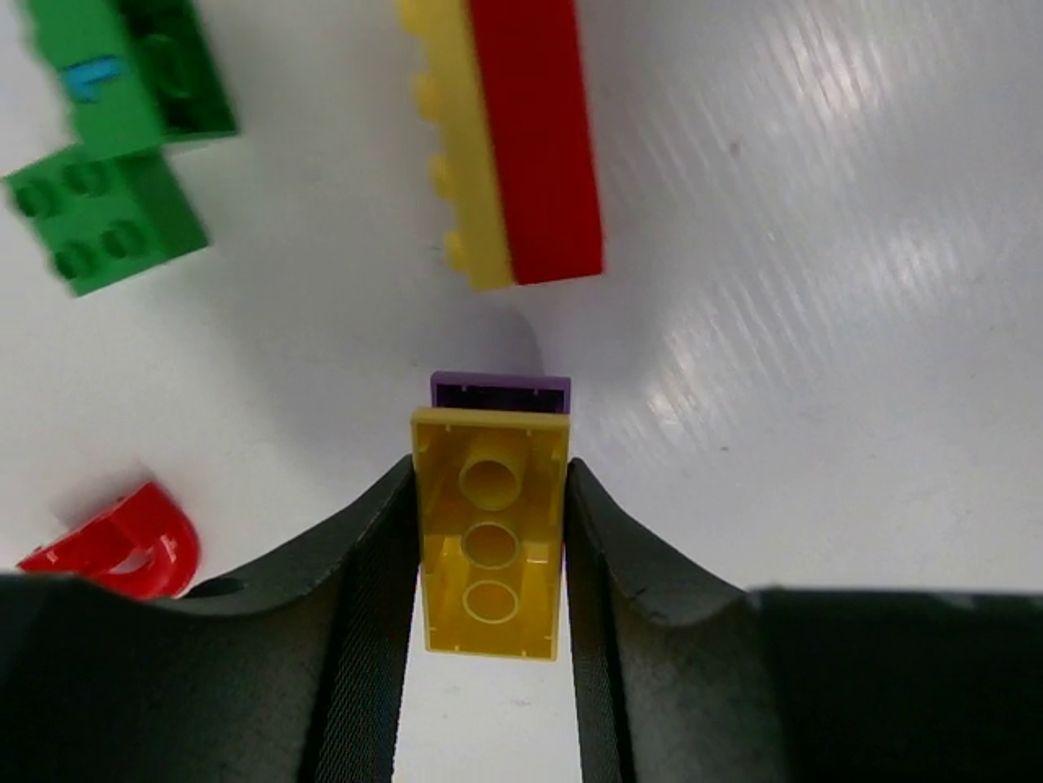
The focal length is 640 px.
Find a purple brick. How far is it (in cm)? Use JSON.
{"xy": [453, 390], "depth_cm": 14.4}
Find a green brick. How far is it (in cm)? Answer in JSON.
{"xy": [114, 219], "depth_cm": 15.3}
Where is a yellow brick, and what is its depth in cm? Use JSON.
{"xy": [491, 465], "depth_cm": 13.3}
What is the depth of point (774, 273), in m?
0.158
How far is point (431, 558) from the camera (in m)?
0.139
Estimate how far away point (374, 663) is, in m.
0.095
